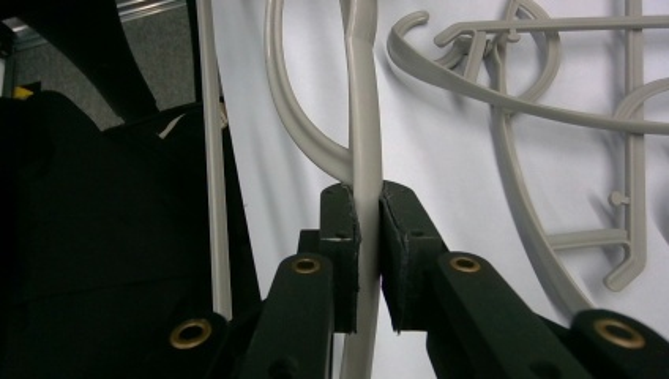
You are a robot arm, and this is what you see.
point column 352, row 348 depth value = 95 mm.
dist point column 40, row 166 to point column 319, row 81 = 234 mm.
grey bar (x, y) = column 363, row 119
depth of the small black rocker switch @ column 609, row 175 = Small black rocker switch not found.
